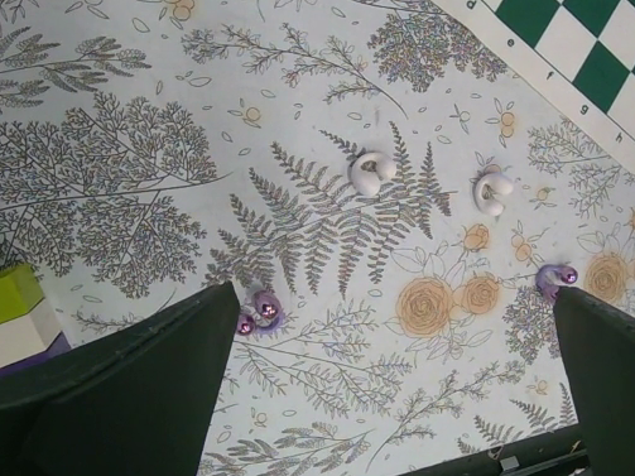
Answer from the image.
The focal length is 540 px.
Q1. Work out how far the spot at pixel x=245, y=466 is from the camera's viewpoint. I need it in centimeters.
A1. 33.9 centimeters

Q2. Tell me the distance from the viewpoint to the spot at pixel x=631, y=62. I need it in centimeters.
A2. 35.3 centimeters

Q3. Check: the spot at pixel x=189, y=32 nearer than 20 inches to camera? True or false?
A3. true

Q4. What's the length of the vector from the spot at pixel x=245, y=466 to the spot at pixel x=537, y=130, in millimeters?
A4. 283 millimeters

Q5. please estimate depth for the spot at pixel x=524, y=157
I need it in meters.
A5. 0.348 meters

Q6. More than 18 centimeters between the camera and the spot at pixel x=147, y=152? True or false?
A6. true

